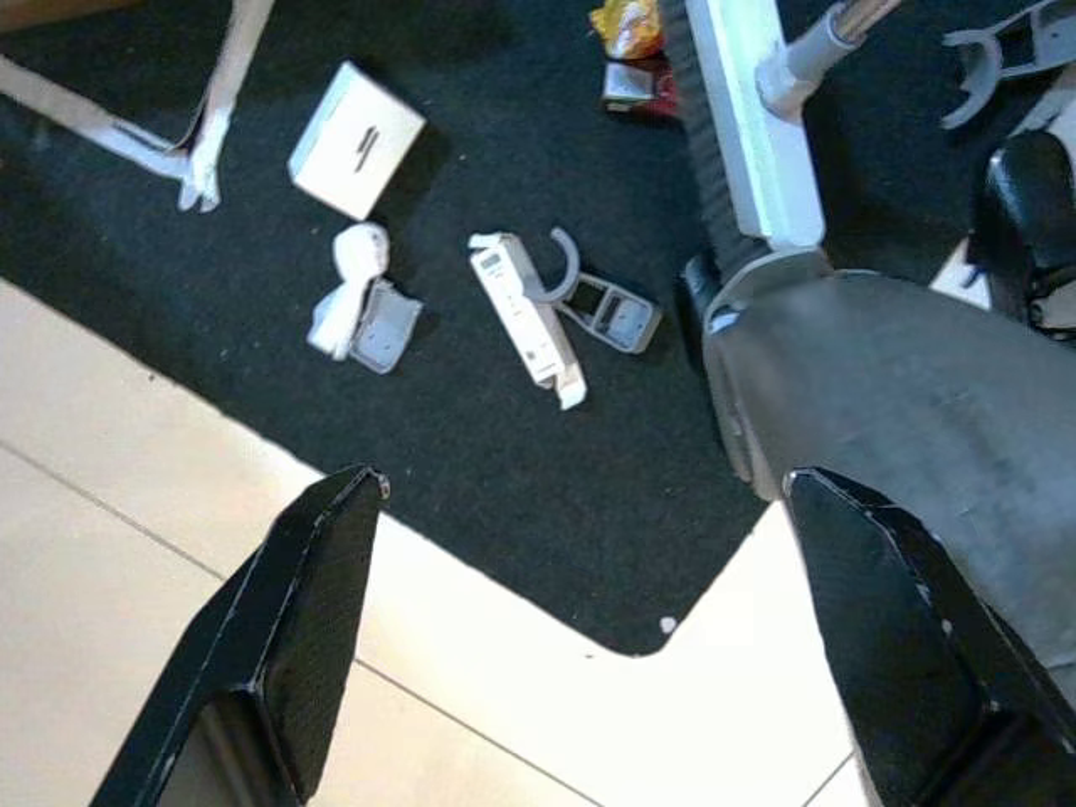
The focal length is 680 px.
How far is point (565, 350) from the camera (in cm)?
61.8
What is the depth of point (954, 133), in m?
0.56
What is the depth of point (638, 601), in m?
0.69
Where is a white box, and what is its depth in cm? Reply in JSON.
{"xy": [357, 140], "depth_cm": 54.9}
